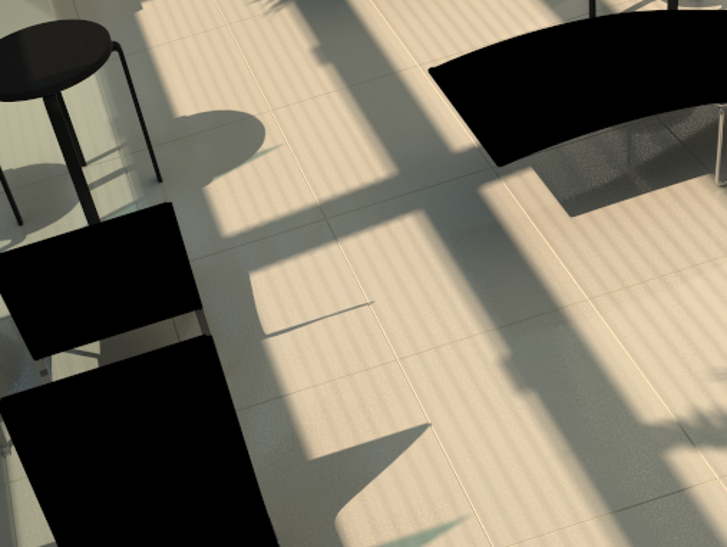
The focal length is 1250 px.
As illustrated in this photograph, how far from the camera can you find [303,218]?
6.09 m

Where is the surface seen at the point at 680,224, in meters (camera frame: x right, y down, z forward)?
(1.35, -0.19, 5.57)

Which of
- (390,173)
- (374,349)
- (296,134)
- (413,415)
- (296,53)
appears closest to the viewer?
(413,415)

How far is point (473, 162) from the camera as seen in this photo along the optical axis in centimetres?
623

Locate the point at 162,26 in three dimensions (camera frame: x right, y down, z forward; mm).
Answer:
(-1211, -1435, 8025)

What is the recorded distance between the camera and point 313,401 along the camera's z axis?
5.01m

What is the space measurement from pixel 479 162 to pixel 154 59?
2.40 metres

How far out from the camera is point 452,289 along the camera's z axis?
5464mm

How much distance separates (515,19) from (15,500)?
3.99 meters

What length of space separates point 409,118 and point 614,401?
7.84 feet

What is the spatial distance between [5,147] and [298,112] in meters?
1.65

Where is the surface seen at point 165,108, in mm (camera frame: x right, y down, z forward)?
(-1084, -871, 7195)

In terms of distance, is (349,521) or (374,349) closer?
(349,521)

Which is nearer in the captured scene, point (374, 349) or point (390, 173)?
point (374, 349)

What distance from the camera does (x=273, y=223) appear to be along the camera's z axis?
20.0ft

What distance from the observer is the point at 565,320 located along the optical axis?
5.17 metres

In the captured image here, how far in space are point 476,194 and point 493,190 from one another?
0.27 ft

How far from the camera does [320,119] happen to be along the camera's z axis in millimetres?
6806

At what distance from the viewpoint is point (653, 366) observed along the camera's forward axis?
16.0 ft

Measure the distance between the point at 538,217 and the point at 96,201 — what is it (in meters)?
2.25

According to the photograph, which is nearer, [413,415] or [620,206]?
[413,415]

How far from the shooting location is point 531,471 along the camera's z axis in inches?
178

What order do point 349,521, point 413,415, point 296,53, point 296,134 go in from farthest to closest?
point 296,53, point 296,134, point 413,415, point 349,521
